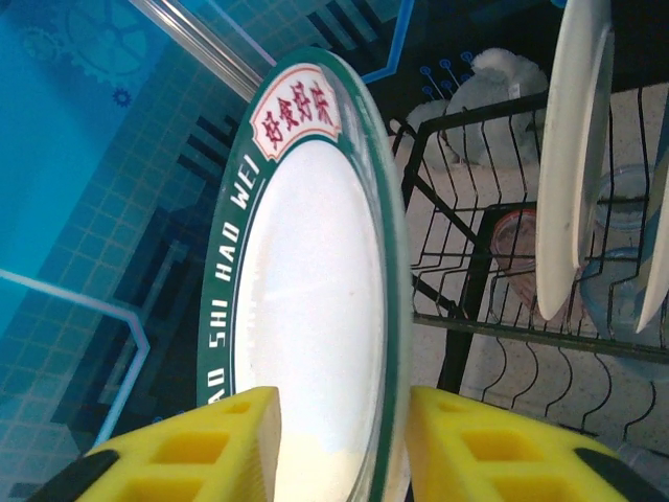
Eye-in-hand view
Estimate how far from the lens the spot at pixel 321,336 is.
6.2 inches
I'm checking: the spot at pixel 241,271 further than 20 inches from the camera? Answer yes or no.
no
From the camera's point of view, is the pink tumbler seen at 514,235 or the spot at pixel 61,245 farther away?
the spot at pixel 61,245
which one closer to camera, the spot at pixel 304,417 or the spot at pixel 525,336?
the spot at pixel 304,417
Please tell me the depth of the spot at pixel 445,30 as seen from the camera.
23.0 inches
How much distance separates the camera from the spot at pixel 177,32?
28.3 inches
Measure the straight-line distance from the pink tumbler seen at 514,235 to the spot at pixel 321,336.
11.7 inches
